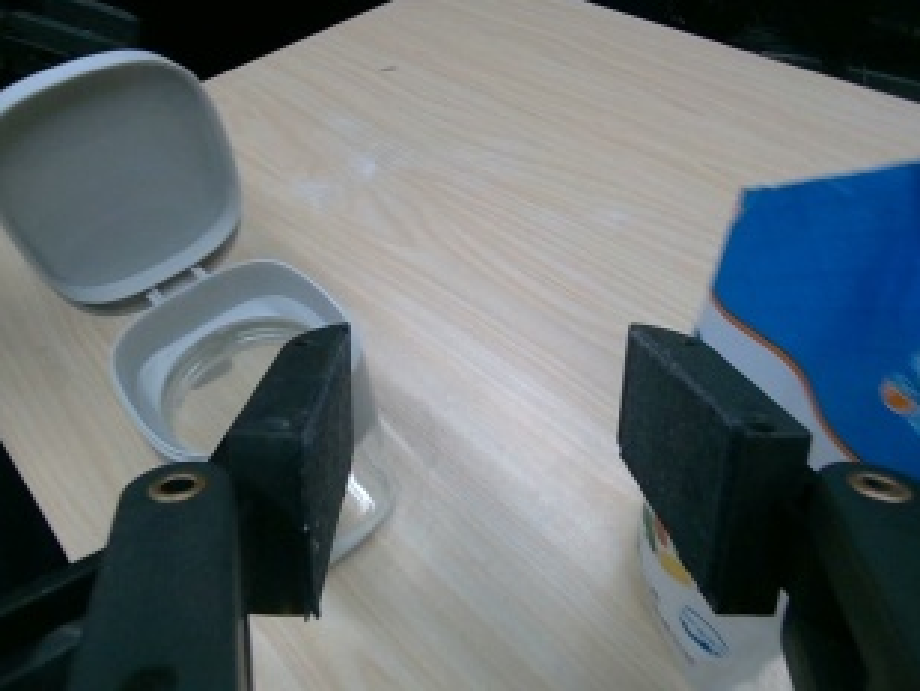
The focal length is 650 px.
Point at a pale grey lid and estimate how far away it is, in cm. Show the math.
Location: (99, 153)
Edges: (55, 66), (163, 282)
Size in the image = sqrt((163 - 55)^2 + (282 - 66)^2) = 241 px
Real size: about 7.7 cm
Depth = focal length * real size / size in the image = 650 * 7.7 / 241 = 20.8 cm
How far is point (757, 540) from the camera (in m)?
0.074
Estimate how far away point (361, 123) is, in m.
0.495
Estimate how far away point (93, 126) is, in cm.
19.7
